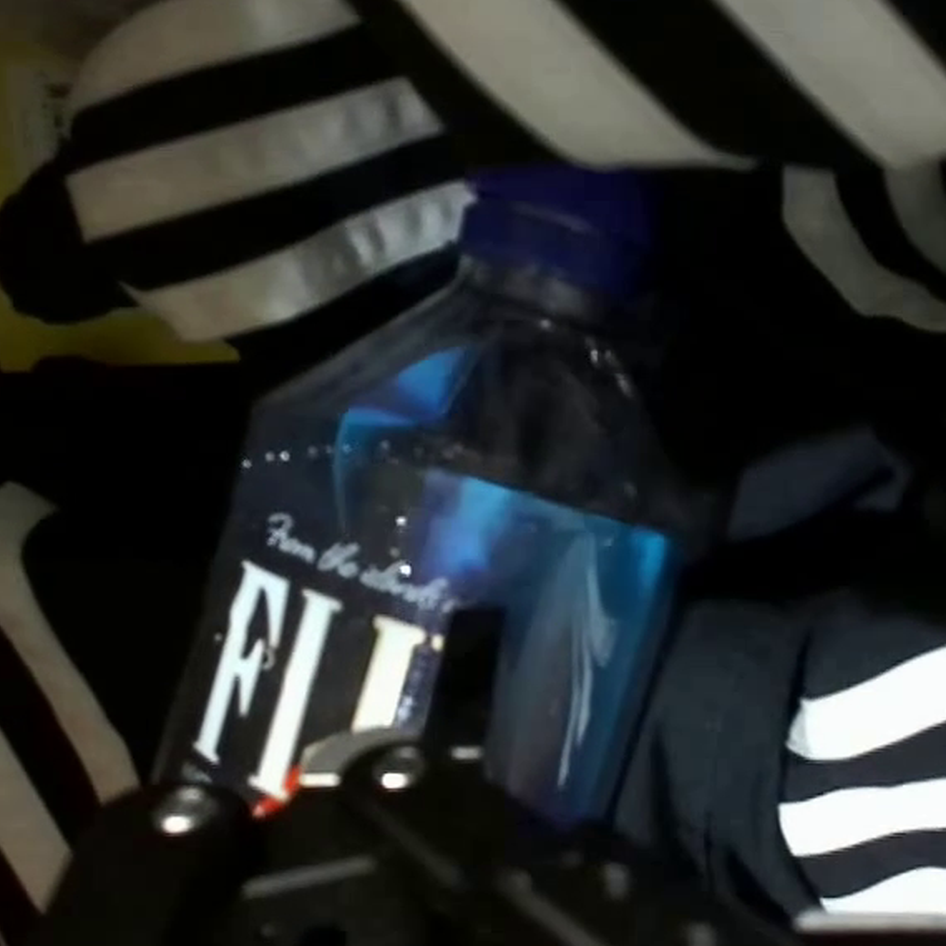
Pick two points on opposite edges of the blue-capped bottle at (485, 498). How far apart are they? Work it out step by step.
Physical span ≈ 6.3 cm
Opposite edges: (250, 434), (687, 553)
Span in the image = √((687 - 250)² + (553 - 434)²) = 453 px
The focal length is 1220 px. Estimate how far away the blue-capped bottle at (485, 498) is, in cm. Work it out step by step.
Depth = focal length · physical span / span in the image = 1220 · 6.3 / 453 = 17.0 cm
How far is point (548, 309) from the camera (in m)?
0.158
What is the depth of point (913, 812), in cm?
19.3
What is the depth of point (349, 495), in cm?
15.5
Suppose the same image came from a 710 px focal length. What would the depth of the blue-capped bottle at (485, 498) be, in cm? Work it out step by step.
Depth = focal length · physical span / span in the image = 710 · 6.3 / 453 = 9.9 cm
